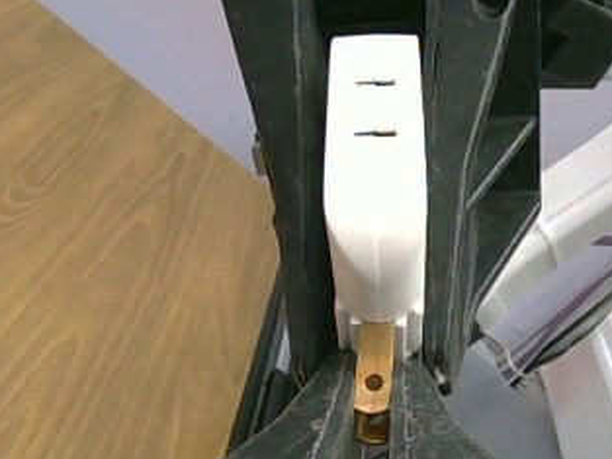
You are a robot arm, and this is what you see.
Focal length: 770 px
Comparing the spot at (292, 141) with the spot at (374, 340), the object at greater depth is the spot at (292, 141).
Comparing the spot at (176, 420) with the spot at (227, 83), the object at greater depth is the spot at (227, 83).
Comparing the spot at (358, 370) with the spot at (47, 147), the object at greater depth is the spot at (47, 147).
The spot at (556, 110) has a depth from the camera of 76.8 centimetres.
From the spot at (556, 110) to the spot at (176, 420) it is 50.7 centimetres.
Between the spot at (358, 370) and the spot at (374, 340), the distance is 0.6 centimetres.
